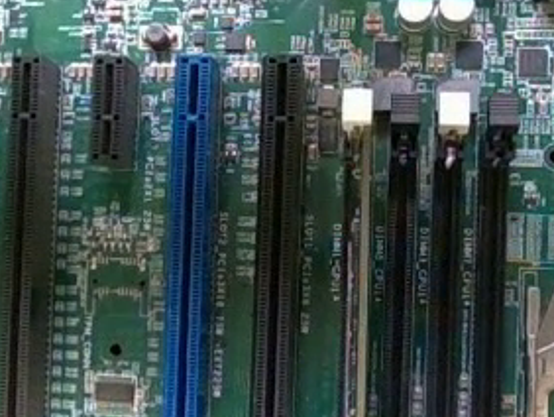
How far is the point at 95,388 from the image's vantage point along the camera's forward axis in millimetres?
187

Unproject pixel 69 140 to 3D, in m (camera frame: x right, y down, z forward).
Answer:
(-0.051, -0.017, 0.193)

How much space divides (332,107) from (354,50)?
15 mm

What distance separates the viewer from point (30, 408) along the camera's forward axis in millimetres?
181

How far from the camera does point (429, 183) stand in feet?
0.584

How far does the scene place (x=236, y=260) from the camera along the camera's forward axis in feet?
0.605

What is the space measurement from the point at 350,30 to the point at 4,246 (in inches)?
3.91

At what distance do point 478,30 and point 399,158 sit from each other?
0.121 feet

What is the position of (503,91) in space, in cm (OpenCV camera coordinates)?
(5.2, -2.7, 17.9)

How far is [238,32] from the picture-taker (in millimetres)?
189

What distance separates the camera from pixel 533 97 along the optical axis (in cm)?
17.8

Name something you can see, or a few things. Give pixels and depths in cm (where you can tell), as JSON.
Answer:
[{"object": "ram", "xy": [362, 358]}, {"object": "white latch", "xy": [352, 107], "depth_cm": 16.6}]

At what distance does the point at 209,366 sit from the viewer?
0.183m

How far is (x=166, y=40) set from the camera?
189mm

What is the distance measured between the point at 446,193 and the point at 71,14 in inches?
4.02
